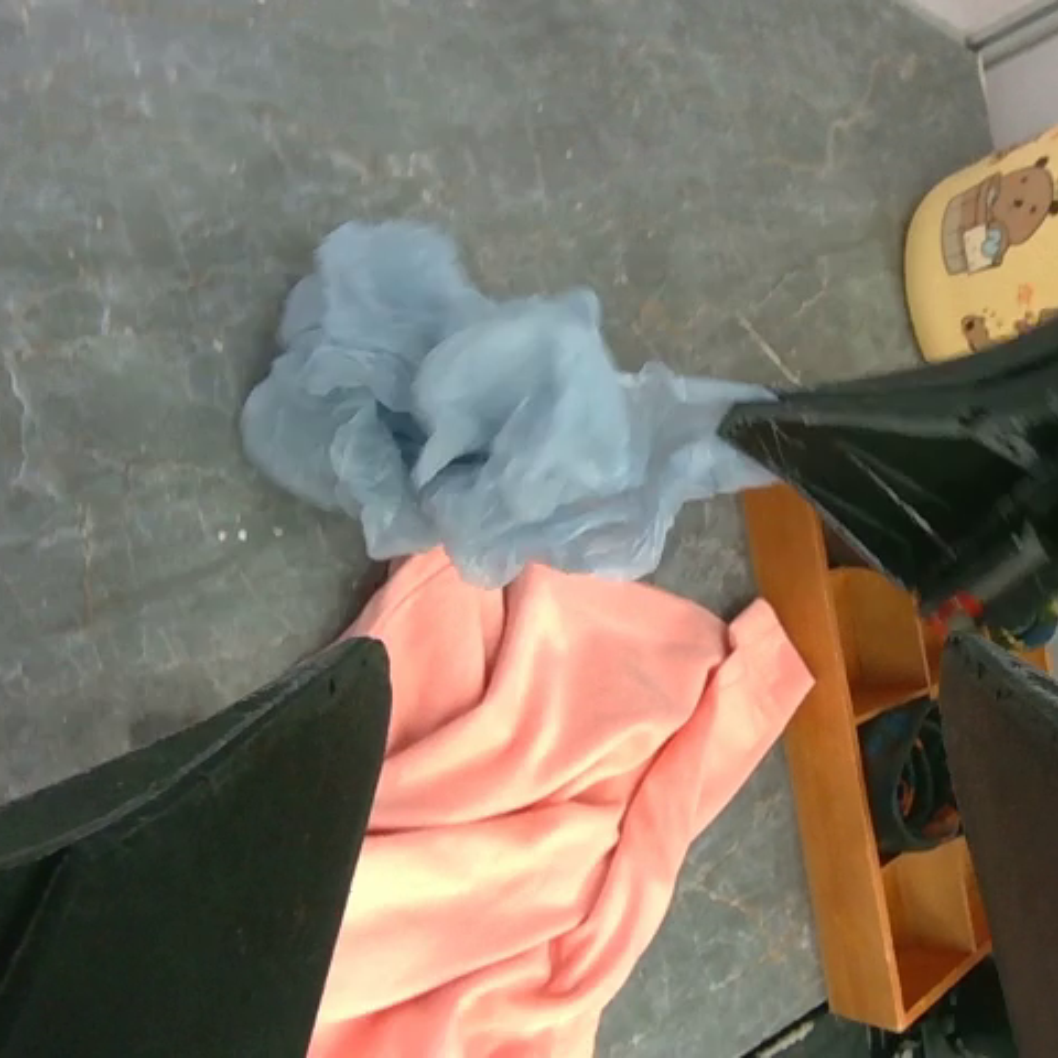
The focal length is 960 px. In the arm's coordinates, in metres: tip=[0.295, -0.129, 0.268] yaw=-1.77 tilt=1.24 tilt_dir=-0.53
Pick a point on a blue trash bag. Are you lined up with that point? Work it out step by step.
Blue trash bag: pixel (446, 413)
Going straight down, the gripper lands at: (168, 712)
Offset right in the image ≈ 0.042 m
Offset up in the image ≈ 0.089 m
Image right, in the arm's axes = (cos(yaw), sin(yaw)) = (cos(-1.77), sin(-1.77)) = (-0.198, -0.980)
Image up, in the arm's axes = (-sin(yaw), cos(yaw)) = (0.980, -0.198)
Move = offset right × image right + offset up × image up = 0.042 × (-0.198, -0.980) + 0.089 × (0.980, -0.198) = (0.079, -0.059) m
Target = tip + move = (0.295, -0.129) + (0.079, -0.059) = (0.374, -0.188) m
Distance to move = √(0.079² + (-0.059)²) = 0.099 m
Lined up (within 0.02 m)? 0.099 ≥ 0.02, so no
